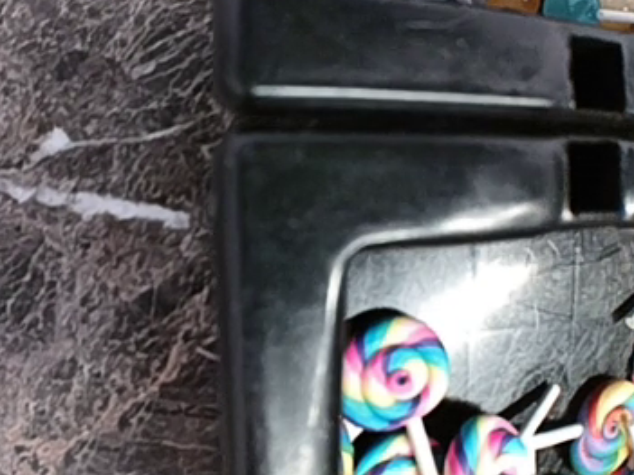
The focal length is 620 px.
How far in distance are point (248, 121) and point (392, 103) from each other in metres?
0.01

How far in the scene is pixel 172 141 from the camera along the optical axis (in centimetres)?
15.7

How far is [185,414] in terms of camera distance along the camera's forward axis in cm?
16.1

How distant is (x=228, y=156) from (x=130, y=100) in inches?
4.71

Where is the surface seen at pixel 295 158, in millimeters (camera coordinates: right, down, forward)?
(-2, -6, 47)

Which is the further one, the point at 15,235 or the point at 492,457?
the point at 15,235

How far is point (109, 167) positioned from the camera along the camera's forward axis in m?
0.15

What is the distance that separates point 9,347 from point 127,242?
0.04 meters

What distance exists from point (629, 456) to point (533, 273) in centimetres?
6.3

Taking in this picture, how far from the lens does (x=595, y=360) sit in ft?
0.50

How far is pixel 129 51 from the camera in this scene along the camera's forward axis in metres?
0.15

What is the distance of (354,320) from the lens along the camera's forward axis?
13.2 centimetres

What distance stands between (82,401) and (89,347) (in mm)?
16

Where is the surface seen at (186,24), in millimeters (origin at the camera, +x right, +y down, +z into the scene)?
(-34, -57, 156)

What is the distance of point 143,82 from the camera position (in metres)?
0.15

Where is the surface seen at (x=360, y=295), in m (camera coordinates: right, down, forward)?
(0.009, 0.013, 0.134)

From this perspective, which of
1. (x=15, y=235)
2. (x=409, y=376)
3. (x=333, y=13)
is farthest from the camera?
(x=15, y=235)

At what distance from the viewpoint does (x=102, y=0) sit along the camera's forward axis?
0.15 m

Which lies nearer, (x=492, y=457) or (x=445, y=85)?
(x=445, y=85)

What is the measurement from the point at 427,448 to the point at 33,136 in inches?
4.90

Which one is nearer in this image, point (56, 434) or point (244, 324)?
point (244, 324)

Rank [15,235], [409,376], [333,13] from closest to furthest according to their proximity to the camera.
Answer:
[333,13], [409,376], [15,235]

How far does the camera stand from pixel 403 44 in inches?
1.86
